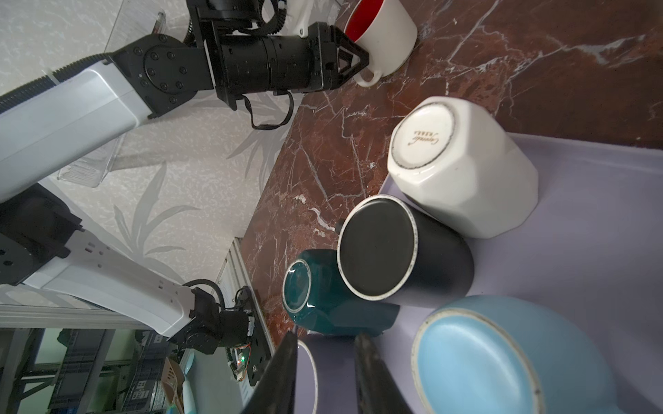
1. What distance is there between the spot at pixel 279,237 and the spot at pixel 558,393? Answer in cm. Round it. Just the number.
47
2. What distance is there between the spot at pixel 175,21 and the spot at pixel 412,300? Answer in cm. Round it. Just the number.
69
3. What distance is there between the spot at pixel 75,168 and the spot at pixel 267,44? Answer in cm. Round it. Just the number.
47
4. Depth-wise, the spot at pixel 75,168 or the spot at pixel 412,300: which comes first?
spot at pixel 412,300
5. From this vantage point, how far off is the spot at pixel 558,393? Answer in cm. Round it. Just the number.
9
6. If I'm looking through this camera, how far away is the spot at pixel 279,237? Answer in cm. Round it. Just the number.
52
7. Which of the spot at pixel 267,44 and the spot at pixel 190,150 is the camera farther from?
spot at pixel 190,150
